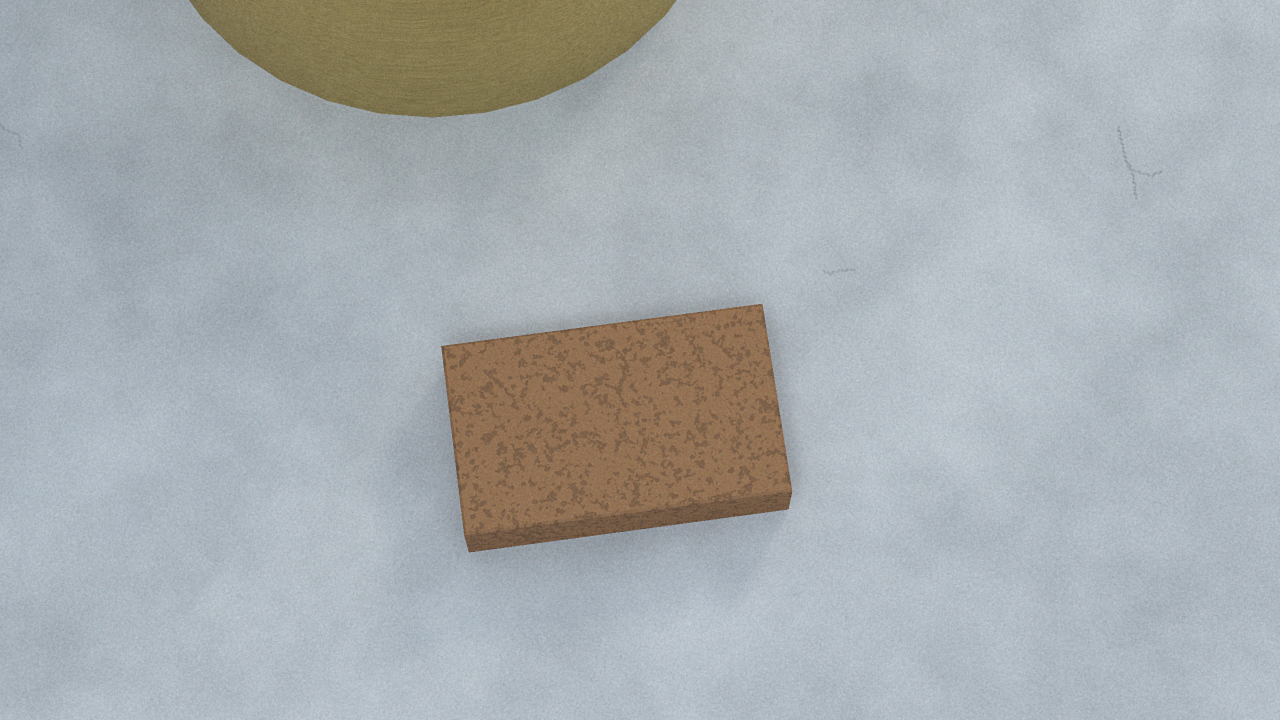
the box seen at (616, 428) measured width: 62 millimetres
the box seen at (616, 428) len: 97 millimetres
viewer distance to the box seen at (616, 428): 807 millimetres
